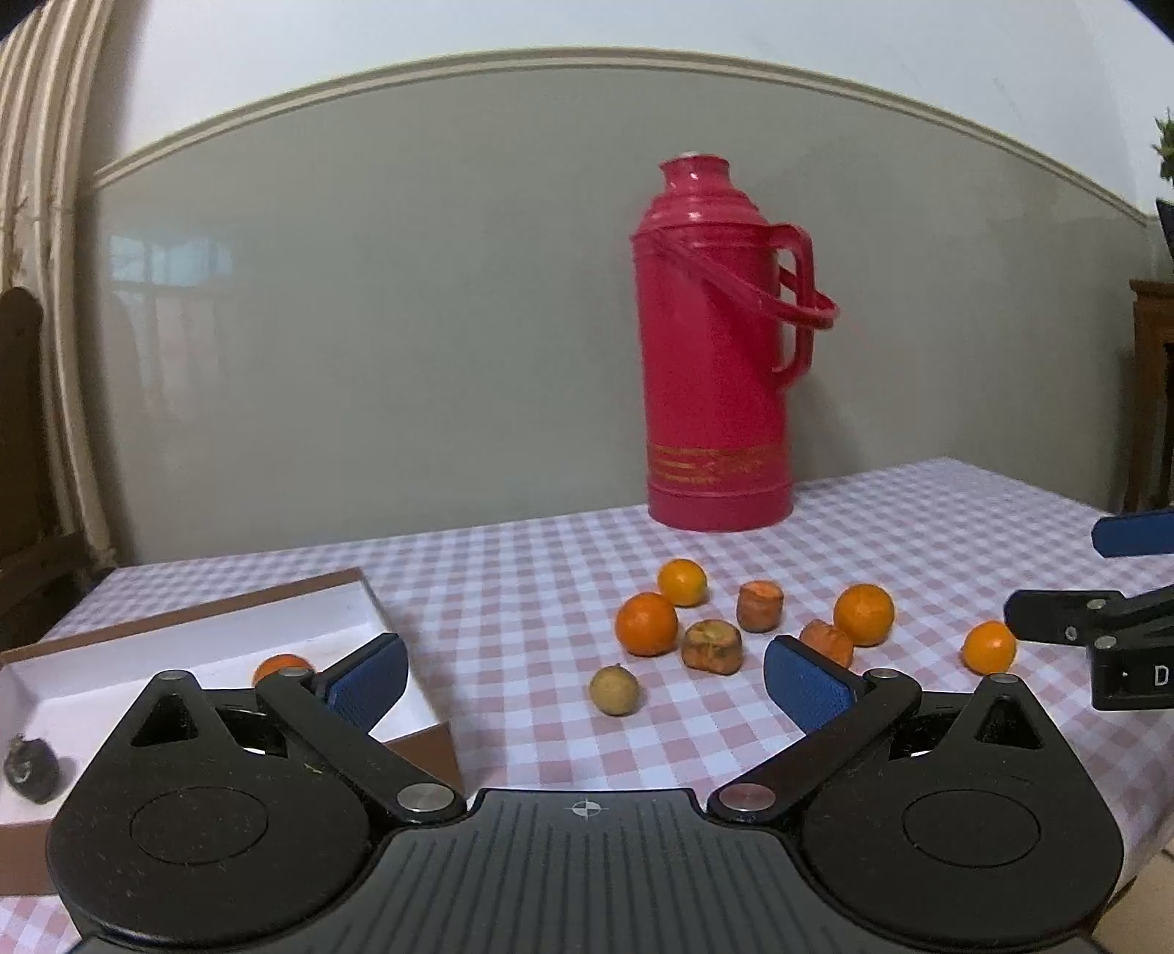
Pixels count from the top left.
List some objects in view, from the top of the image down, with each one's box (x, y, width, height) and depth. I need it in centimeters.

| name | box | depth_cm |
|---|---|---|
| red thermos flask | [632, 153, 206, 378] | 45.3 |
| orange fruit | [657, 558, 50, 50] | 37.2 |
| orange fruit | [833, 583, 62, 64] | 29.1 |
| orange fruit | [615, 592, 64, 64] | 31.6 |
| orange fruit | [799, 619, 55, 50] | 27.4 |
| orange fruit | [961, 620, 56, 55] | 23.7 |
| green round fruit | [588, 665, 53, 51] | 26.5 |

